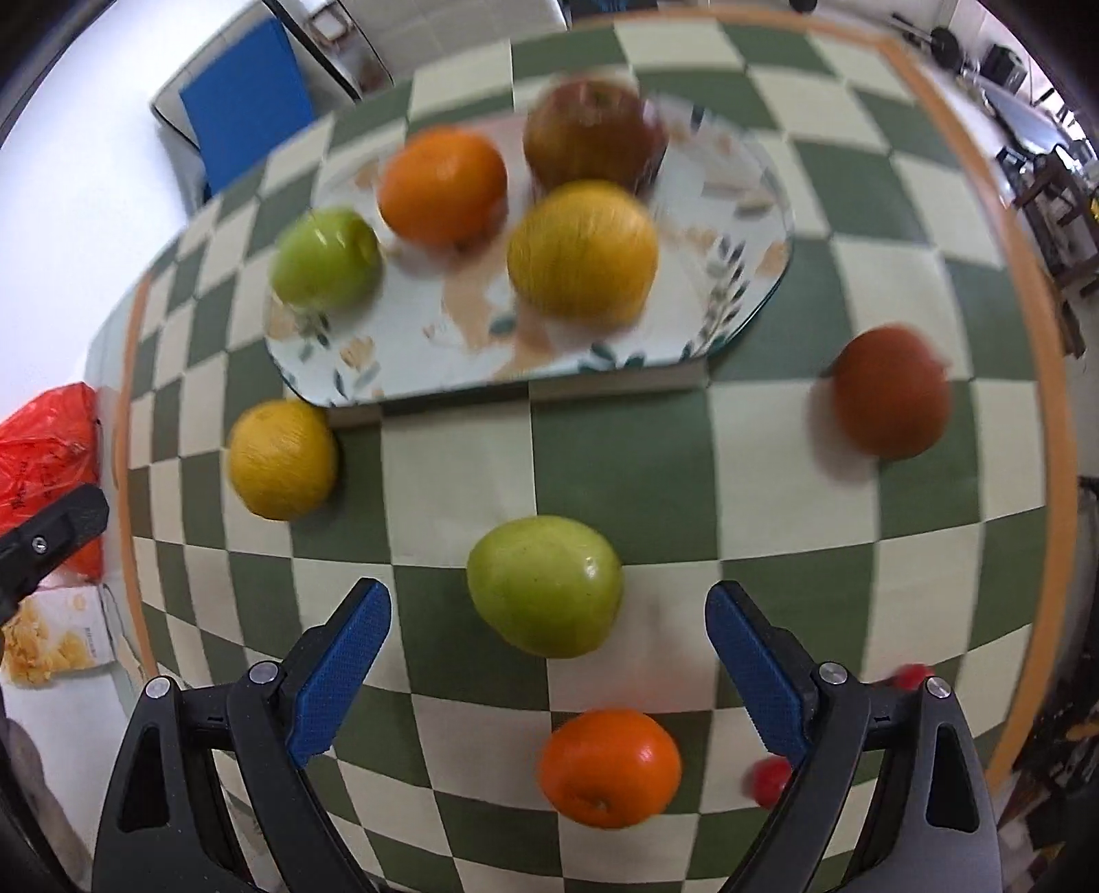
Operator: Scrolling through this picture from its upper end, which of the lemon at (x=284, y=463) or the orange at (x=608, y=770) do you come across first? Answer in JSON.
Robot: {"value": "the lemon"}
Operator: Rotating the picture 90 degrees counterclockwise, which would sit farther right, the lemon at (x=284, y=463) or the orange at (x=608, y=770)? Answer in JSON.
Robot: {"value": "the orange"}
Operator: If the arm must stay on the far side of the lemon at (x=284, y=463) from the green apple at (x=543, y=578), which side of the lemon at (x=284, y=463) should it be on, right or left? Answer in JSON.
Robot: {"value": "left"}
Operator: Taking horizontal pixel position as a number rising toward the right, does the lemon at (x=284, y=463) score lower than the orange at (x=608, y=770)? Answer in JSON.
Robot: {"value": "yes"}
